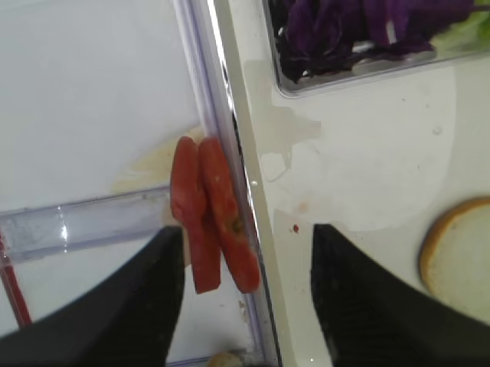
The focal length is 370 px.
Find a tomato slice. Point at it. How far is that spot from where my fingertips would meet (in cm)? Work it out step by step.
Where the fingertips would meet: at (249, 251), depth ≈ 12.1 cm
Tomato slice: at (242, 263), depth ≈ 20.4 cm
Forward = object depth - fingertip depth = 20.4 - 12.1 = 8.3 cm
Right of the fingertips ≈ -0.3 cm
Down from the fingertips ≈ 2.5 cm
Straight-line distance = √(forward² + right² + down²) = √(8.3² + (-0.3)² + 2.5²) = 8.7 cm
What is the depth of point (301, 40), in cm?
20.1
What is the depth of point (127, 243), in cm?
26.6
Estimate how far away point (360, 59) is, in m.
0.212
